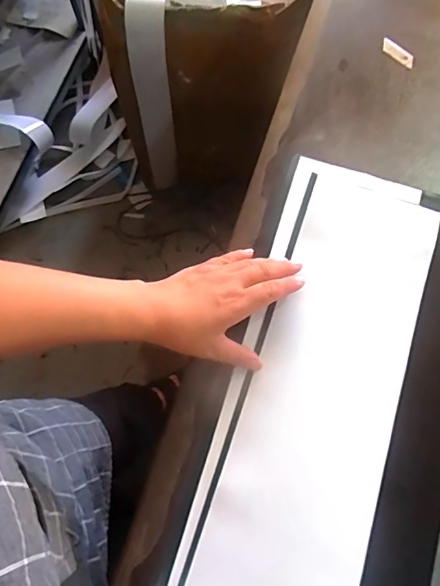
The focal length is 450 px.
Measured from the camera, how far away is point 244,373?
45.3cm

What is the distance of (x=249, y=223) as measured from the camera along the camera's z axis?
0.495m

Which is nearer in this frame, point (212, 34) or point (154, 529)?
point (154, 529)

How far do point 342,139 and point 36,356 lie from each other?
1.049 m

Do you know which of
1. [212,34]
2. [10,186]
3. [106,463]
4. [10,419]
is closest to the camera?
[10,419]

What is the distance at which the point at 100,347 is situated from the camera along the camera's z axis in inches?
48.42

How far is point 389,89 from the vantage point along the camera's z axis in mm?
545

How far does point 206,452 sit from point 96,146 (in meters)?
1.293

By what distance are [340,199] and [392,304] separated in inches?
5.04

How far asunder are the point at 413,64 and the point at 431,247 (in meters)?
0.239

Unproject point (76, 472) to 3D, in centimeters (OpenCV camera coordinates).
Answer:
(-16.9, 21.2, 53.4)

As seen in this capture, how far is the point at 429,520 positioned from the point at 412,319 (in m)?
0.190

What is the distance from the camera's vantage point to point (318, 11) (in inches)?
22.51

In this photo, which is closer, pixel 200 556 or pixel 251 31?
pixel 200 556

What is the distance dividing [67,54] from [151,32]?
2.110ft

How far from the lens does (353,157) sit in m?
0.521

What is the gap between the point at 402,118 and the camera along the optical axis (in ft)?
1.746

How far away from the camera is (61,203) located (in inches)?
55.81

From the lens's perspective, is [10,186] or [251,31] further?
[10,186]

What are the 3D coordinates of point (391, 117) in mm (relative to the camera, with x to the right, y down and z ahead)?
(203, -207, 534)

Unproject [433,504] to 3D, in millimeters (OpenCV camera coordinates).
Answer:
(197, 196, 417)

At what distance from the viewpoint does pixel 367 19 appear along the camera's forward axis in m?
0.570

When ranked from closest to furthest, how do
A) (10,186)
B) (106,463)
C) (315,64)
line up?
(315,64) < (106,463) < (10,186)
